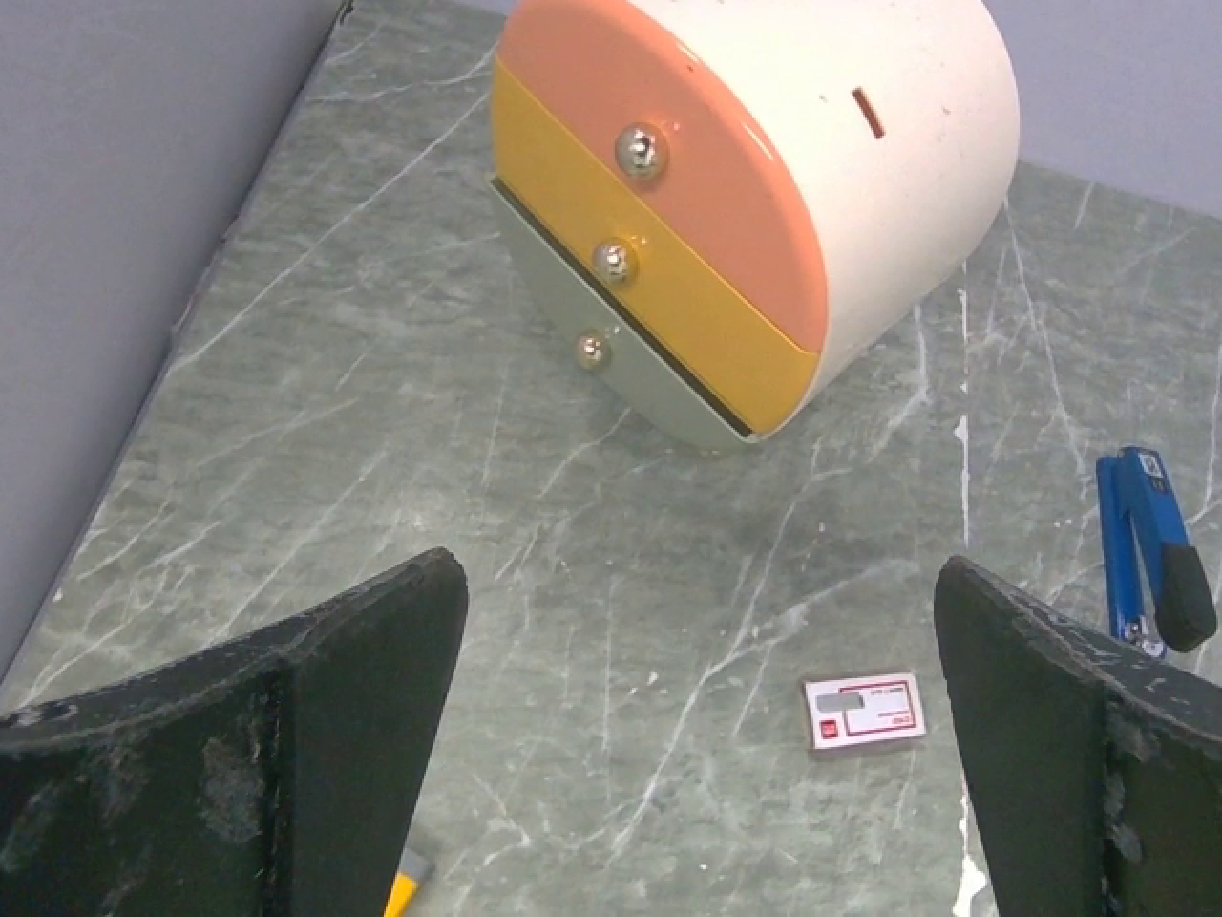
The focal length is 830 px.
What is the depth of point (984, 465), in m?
0.58
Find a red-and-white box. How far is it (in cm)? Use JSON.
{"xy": [865, 711], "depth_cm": 47.2}
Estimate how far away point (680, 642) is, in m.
0.48
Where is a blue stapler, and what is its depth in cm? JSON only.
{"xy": [1140, 516], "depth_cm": 54.9}
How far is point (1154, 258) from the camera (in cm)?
70.7
